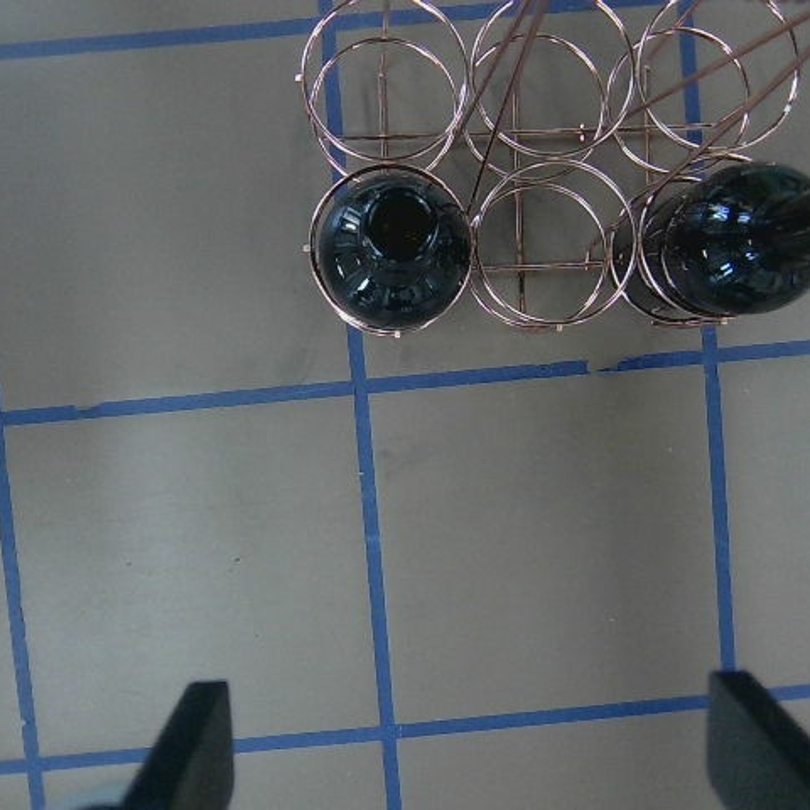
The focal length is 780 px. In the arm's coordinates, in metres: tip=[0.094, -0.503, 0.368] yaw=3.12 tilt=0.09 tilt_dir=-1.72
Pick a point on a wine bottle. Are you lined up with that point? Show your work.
Wine bottle: pixel (745, 240)
Spot straight below the gripper: (419, 489)
Offset right in the image ≈ 0.142 m
Offset up in the image ≈ 0.130 m
Image right, in the arm's axes = (cos(yaw), sin(yaw)) = (cos(3.12), sin(3.12)) = (-1.000, 0.022)
Image up, in the arm's axes = (-sin(yaw), cos(yaw)) = (-0.022, -1.000)
Move = offset right · image right + offset up · image up = 0.142 · (-1.000, 0.022) + 0.130 · (-0.022, -1.000) = (-0.145, -0.127) m
New position = tip + move = (0.094, -0.503) + (-0.145, -0.127) = (-0.051, -0.630) m
Distance to move = √((-0.145)² + (-0.127)²) = 0.193 m
Lined up (within 0.02 m)? 0.193 ≥ 0.02, so no
